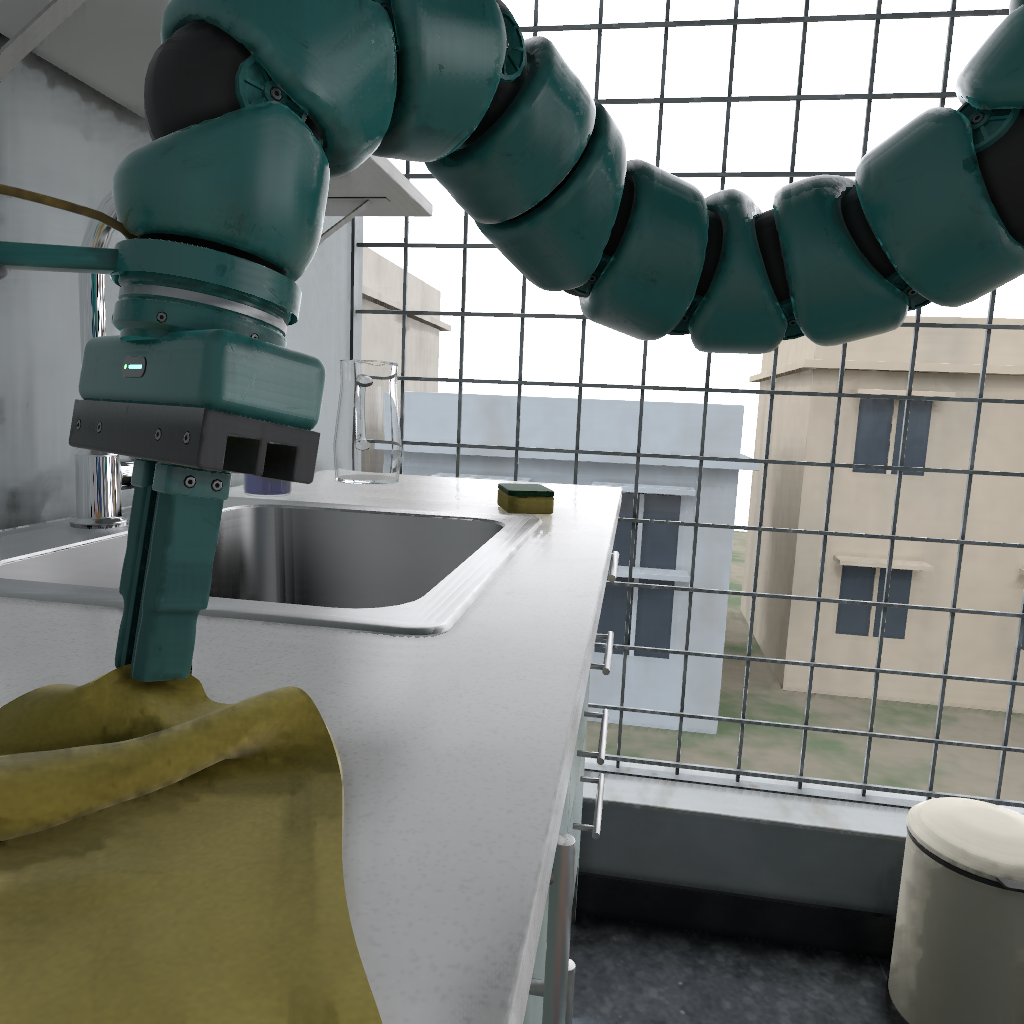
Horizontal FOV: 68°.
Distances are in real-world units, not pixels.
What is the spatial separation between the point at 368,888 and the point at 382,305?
1278.6 centimetres

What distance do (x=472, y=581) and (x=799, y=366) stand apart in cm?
1168.0

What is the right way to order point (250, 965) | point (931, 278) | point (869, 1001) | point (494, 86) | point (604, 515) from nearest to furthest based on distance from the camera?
point (250, 965), point (494, 86), point (931, 278), point (604, 515), point (869, 1001)

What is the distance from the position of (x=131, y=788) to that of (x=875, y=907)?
1.666 meters

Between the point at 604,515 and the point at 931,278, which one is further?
the point at 604,515

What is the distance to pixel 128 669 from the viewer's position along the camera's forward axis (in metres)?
0.294

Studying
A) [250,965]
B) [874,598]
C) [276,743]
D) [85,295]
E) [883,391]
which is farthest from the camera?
[874,598]

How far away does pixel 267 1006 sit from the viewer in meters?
0.175

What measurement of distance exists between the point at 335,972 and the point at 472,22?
0.351 metres

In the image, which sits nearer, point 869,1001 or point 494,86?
point 494,86

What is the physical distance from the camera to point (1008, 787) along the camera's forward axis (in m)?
9.030

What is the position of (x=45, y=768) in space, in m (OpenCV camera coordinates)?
(-0.146, 0.081, 0.237)

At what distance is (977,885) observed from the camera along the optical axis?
1.204m

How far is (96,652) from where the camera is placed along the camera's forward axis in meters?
0.416

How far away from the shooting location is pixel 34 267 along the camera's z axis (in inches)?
10.38

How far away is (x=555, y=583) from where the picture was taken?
2.060 feet

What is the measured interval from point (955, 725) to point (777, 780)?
36.405ft

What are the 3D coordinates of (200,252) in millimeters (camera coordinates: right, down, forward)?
(-111, -92, 268)

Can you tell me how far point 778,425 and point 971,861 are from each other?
13.297 m

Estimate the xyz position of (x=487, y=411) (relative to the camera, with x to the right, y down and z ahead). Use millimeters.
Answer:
(-327, -1343, 10086)

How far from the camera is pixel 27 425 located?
31.14 inches

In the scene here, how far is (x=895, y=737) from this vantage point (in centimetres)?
157.3
